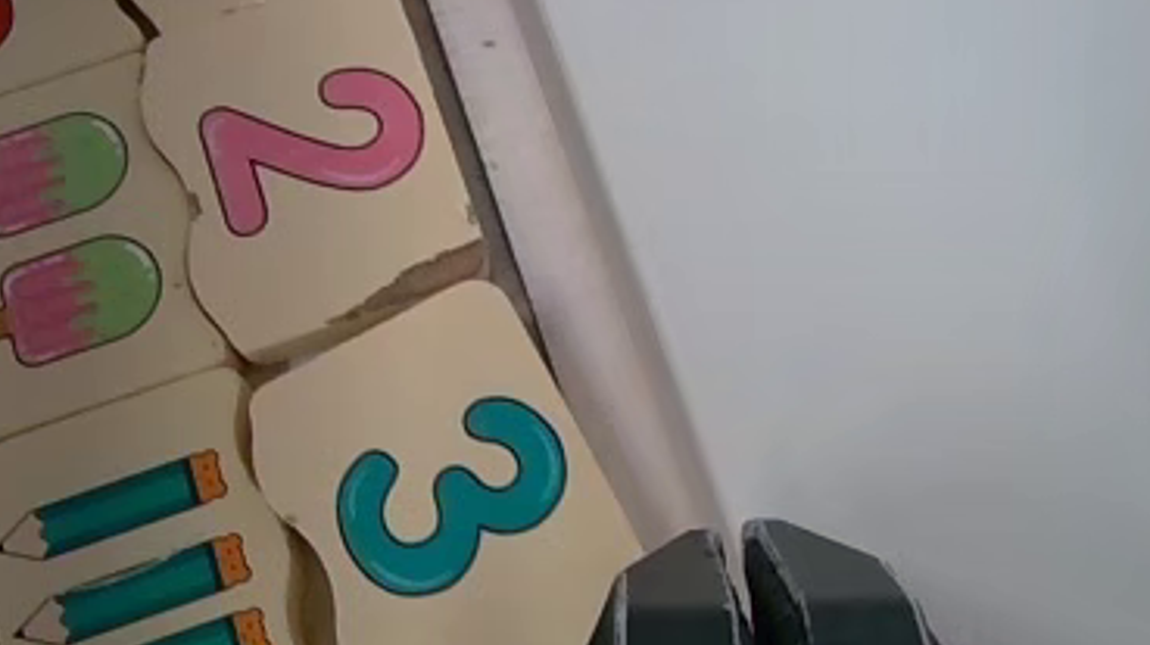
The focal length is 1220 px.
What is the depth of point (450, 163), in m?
0.118
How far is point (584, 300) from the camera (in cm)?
11.6
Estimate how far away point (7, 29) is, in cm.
12.3
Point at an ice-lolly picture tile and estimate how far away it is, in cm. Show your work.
Location: (291, 110)
Edge pixels: (200, 205), (440, 125)
Size in pixels = √((440 − 200)² + (205 − 125)²) = 253 px
Physical size ≈ 2.5 cm
Depth = focal length × physical size / size in pixels = 1220 × 2.5 / 253 = 12.1 cm
